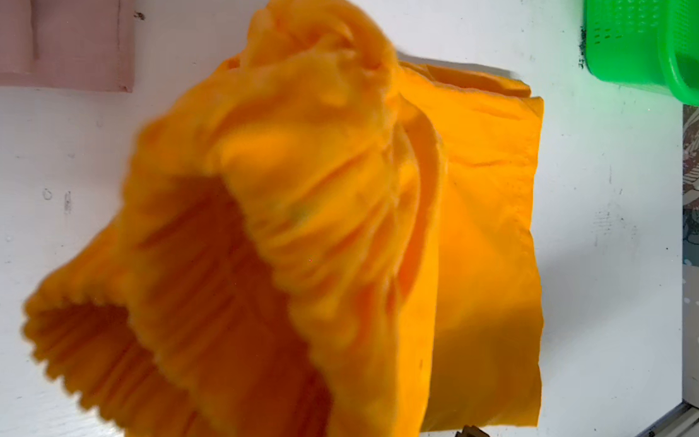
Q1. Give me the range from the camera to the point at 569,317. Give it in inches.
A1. I'd say 21.2 in.

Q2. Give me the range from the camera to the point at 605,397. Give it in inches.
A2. I'd say 23.7 in.

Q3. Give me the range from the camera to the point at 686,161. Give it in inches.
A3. I'd say 29.3 in.

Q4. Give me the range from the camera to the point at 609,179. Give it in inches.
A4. I'd say 22.5 in.

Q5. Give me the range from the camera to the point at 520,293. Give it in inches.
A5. I'd say 17.5 in.

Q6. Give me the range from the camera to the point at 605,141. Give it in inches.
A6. I'd say 22.0 in.

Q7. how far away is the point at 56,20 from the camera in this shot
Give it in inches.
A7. Roughly 7.9 in.

